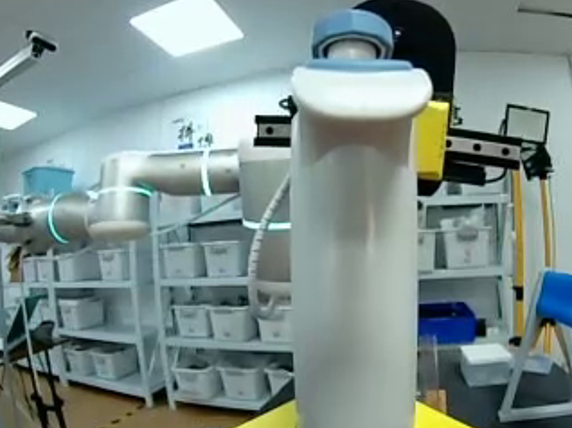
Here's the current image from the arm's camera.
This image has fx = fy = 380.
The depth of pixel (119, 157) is 0.8 m.
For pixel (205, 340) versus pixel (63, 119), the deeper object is pixel (63, 119).
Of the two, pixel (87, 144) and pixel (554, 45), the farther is pixel (87, 144).
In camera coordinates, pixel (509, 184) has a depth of 1.9 m.
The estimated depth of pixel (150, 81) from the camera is 3.1 m.
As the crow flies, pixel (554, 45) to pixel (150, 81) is 3.4 m.
